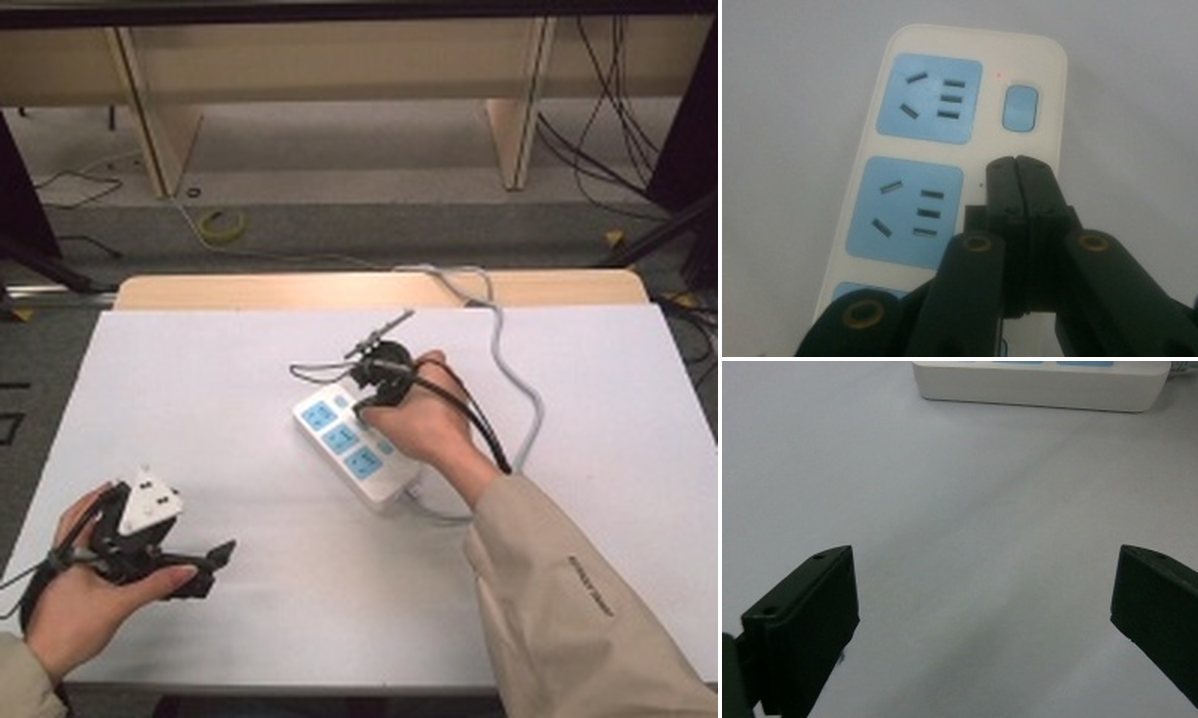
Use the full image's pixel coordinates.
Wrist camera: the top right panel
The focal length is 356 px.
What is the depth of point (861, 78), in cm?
16.7
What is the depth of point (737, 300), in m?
0.139
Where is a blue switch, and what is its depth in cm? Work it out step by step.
Pixel: (1019, 108)
Edge pixels: (1004, 106), (1036, 110)
Span in pixels = √((1036 − 1004)² + (110 − 106)²) = 32 px
Real span ≈ 1.2 cm
Depth = focal length × real span ÷ span in pixels = 356 × 1.2 ÷ 32 = 13.3 cm
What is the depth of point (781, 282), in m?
0.140
